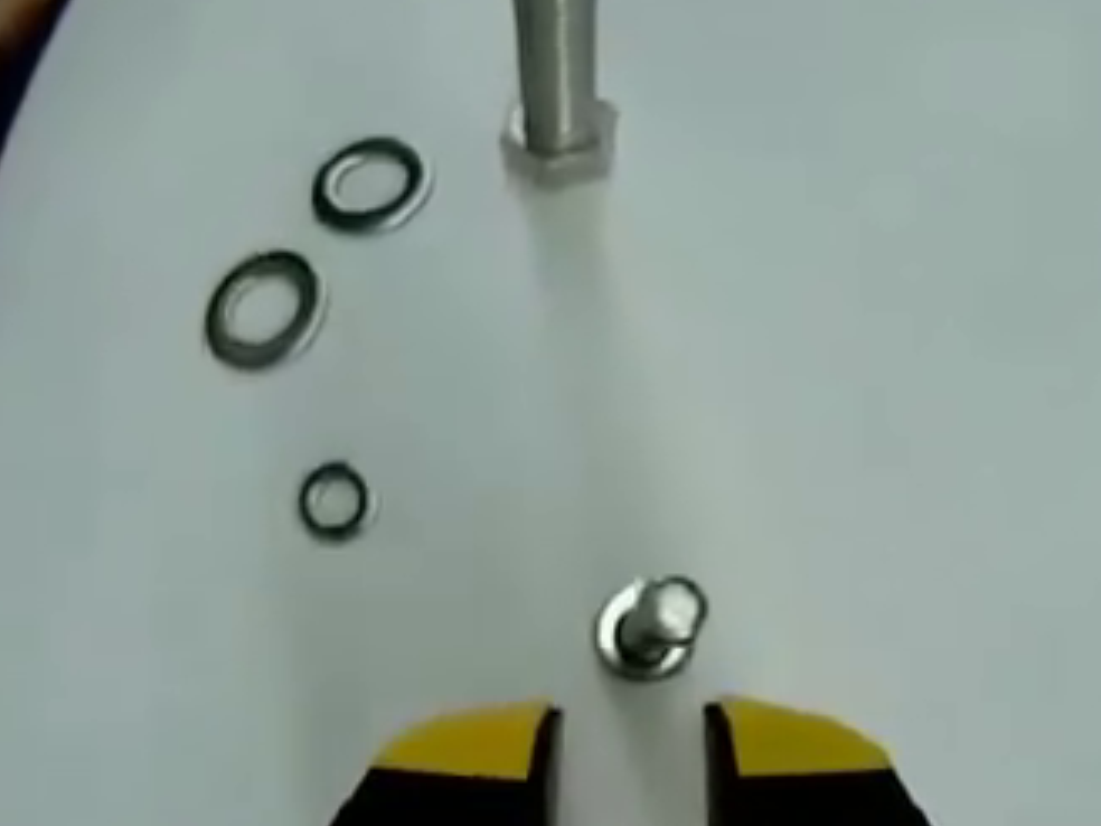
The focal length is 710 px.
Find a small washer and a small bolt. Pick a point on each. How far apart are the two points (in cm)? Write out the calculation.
Small washer: at (330, 501), depth: about 15.4 cm
Small bolt: at (656, 629), depth: about 14.1 cm
Difference in the image plane: about 7.7 cm
Depth difference = 15.4 - 14.1 = 1.3 cm
Straight-line distance = sqrt(difference in the image plane^2 + depth difference^2) = sqrt(7.7^2 + 1.3^2) = 7.8 cm
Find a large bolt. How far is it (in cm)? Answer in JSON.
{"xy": [552, 48], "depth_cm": 15.3}
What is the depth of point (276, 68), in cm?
21.5
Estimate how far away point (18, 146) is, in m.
0.207
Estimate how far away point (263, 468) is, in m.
0.157
